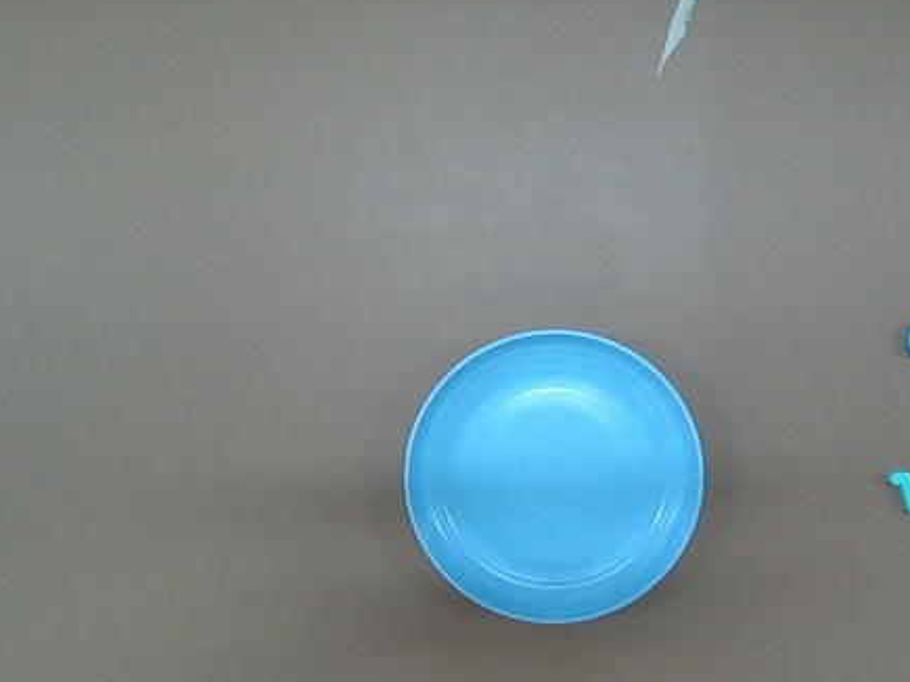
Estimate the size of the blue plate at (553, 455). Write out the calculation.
Actual size ≈ 19.5 cm
Edges: (406, 476), (701, 476)
Size in pixels = 701 − 406 = 295 px
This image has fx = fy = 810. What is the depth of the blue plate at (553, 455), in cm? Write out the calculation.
Depth = focal length × actual size ÷ size in pixels = 810 × 19.5 ÷ 295 = 53.5 cm
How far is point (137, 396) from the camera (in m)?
0.552
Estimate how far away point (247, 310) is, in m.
0.543
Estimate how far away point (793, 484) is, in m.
0.561
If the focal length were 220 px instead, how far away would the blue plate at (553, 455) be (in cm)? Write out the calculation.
Depth = focal length × actual size ÷ size in pixels = 220 × 19.5 ÷ 295 = 14.5 cm
